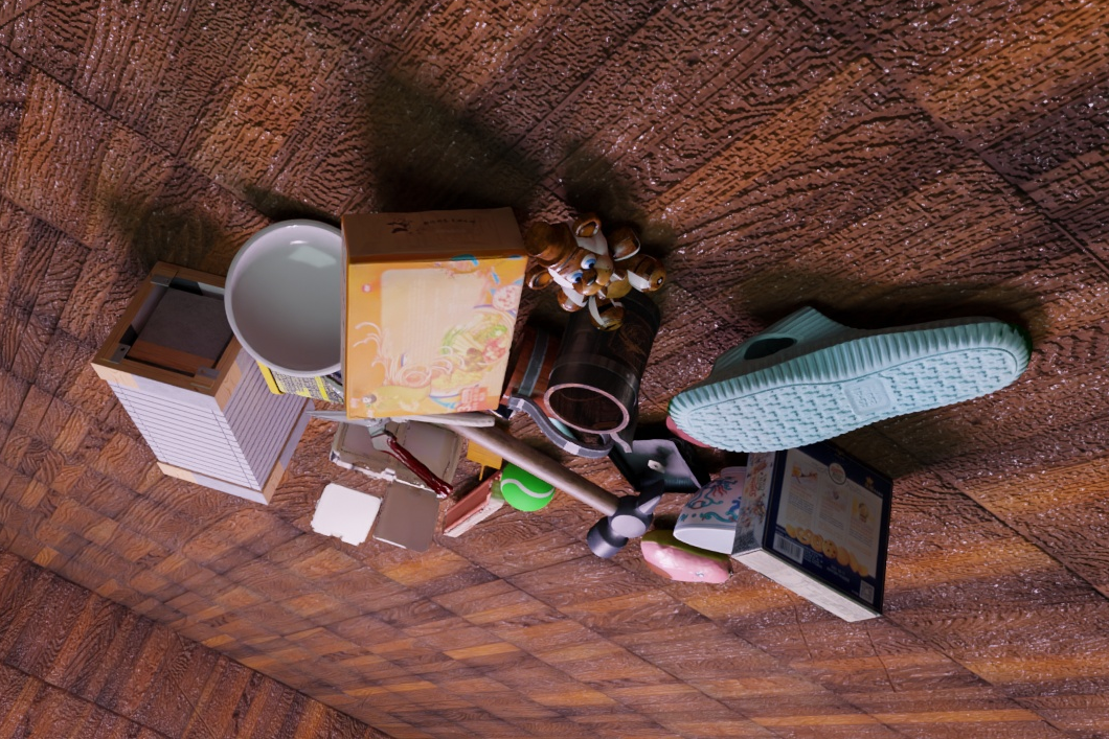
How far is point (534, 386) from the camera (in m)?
0.86
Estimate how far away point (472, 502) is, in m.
1.21
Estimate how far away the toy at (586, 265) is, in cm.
76.4
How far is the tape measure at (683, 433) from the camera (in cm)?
95.1
